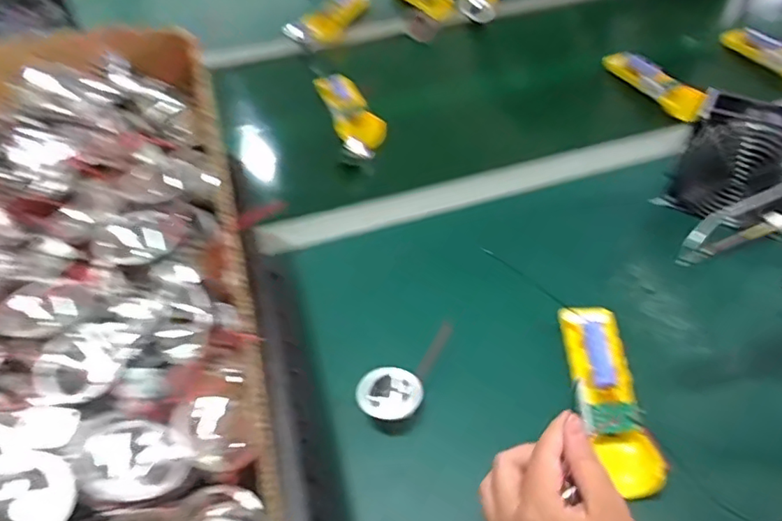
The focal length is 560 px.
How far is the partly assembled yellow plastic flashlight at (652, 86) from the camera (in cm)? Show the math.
Edges: (605, 56), (699, 112)
Physical size ~ 15.1 cm
Apparent size = sqrt((699 - 605)**2 + (112 - 56)**2) = 109 px
Depth = focal length * physical size / apparent size = 560 * 15.1 / 109 = 77.6 cm
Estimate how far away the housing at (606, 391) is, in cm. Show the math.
Edges: (577, 307), (644, 498)
Physical size ~ 16.0 cm
Apparent size = sqrt((644 - 577)**2 + (498 - 307)**2) = 202 px
Depth = focal length * physical size / apparent size = 560 * 16.0 / 202 = 44.4 cm
